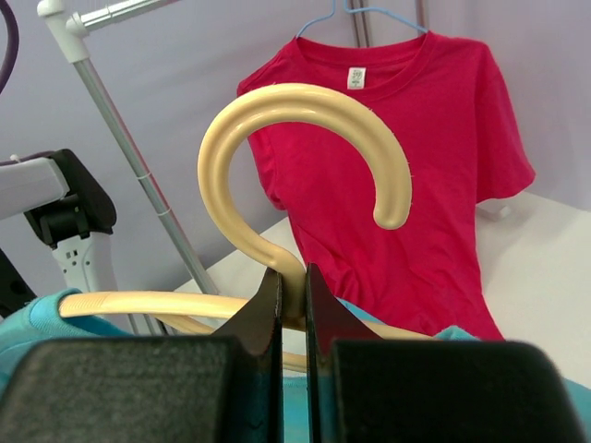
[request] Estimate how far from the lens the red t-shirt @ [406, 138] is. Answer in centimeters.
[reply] 59.8 cm
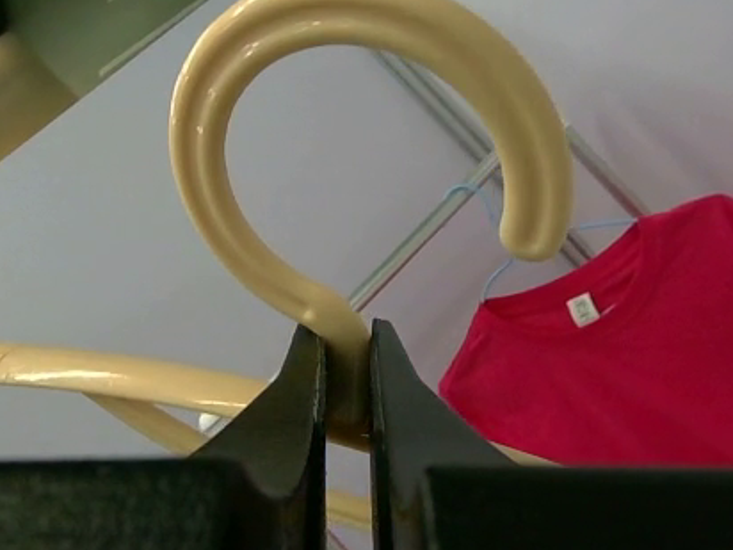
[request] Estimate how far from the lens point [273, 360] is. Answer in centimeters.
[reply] 93.5 cm
